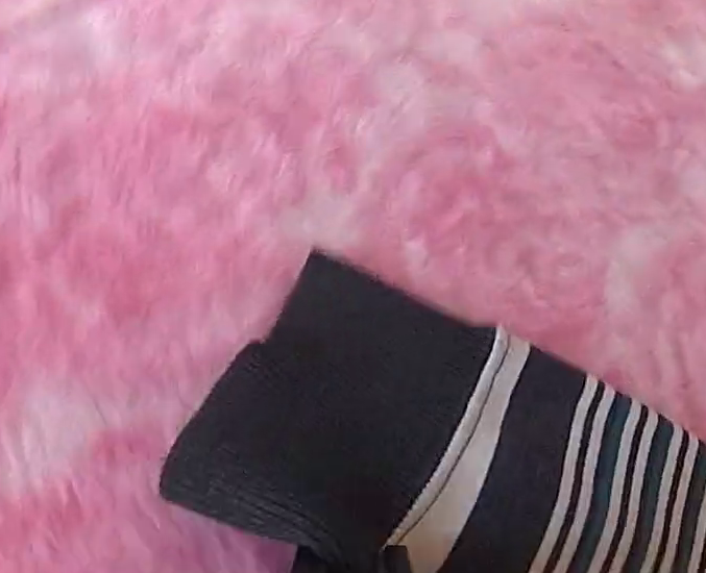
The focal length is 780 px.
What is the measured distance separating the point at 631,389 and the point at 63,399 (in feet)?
0.53

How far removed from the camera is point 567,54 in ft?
1.10

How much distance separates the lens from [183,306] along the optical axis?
193mm

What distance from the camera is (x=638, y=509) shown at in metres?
0.18

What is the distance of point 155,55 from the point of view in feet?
0.81

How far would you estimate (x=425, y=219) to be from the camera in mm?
240

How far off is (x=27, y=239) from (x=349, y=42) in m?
0.15

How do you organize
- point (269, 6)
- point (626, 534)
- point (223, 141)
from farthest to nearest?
point (269, 6) > point (223, 141) > point (626, 534)

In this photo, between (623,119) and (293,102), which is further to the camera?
(623,119)

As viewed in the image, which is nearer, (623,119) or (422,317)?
(422,317)

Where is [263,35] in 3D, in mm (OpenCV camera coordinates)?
(-32, -92, 271)

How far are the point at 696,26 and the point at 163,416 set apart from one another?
38.4cm

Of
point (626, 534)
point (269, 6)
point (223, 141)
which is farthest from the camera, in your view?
point (269, 6)

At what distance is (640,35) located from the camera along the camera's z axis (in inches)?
14.71

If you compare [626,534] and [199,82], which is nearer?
[626,534]

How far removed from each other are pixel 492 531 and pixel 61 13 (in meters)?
0.22

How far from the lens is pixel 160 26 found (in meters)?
0.26

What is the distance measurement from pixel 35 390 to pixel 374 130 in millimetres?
144

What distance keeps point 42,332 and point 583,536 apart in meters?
0.14

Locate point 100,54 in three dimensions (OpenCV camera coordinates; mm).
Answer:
(-83, -78, 241)

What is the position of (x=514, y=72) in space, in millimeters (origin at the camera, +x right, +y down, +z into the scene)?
(67, -90, 311)

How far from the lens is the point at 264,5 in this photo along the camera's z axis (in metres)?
0.28

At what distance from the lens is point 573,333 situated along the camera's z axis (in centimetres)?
23.0
